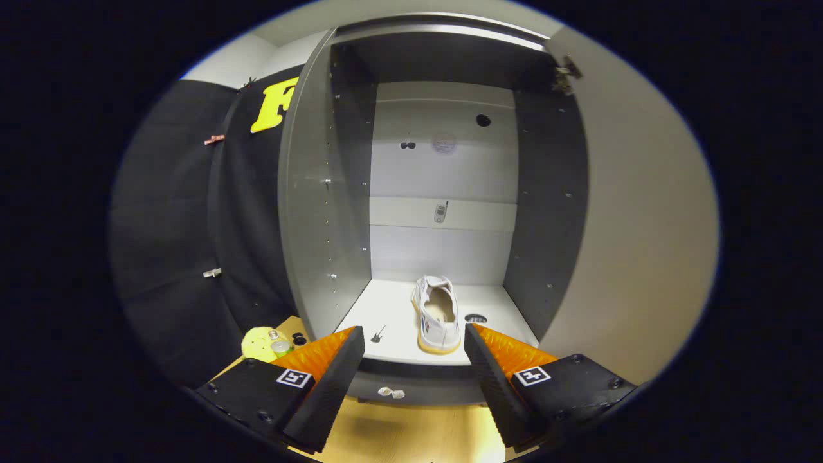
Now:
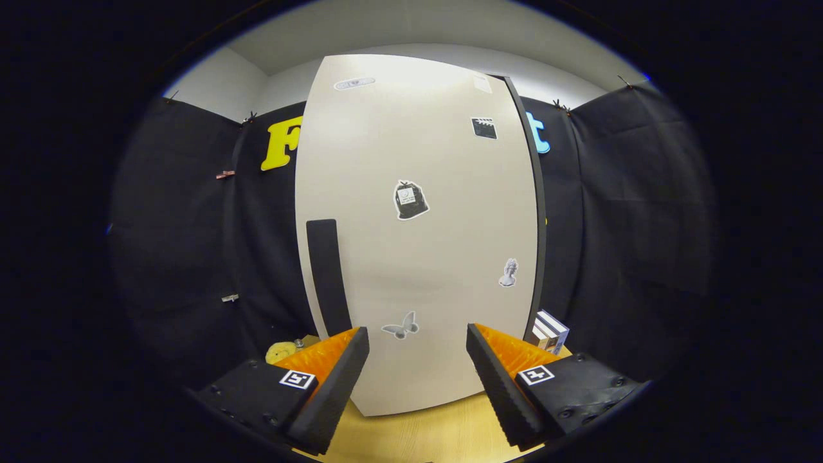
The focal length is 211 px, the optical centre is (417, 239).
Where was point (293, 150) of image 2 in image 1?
[285, 111]
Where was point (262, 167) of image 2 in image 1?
[252, 129]
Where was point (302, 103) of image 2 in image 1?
[301, 65]
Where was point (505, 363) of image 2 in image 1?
on the gripper
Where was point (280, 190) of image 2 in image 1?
[268, 152]
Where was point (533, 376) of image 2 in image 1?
on the gripper
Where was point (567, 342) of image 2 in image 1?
hidden
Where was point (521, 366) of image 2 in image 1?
on the gripper
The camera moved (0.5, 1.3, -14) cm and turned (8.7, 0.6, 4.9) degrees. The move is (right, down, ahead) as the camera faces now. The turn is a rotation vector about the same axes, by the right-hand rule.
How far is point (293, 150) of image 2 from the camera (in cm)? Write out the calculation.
In image 1: (285, 111)
Lens distortion: too large to triangulate
Depth by eye ≈ 75.5 cm
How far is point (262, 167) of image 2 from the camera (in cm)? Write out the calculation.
In image 1: (252, 129)
Lens distortion: too large to triangulate
Depth by eye ≈ 75.0 cm
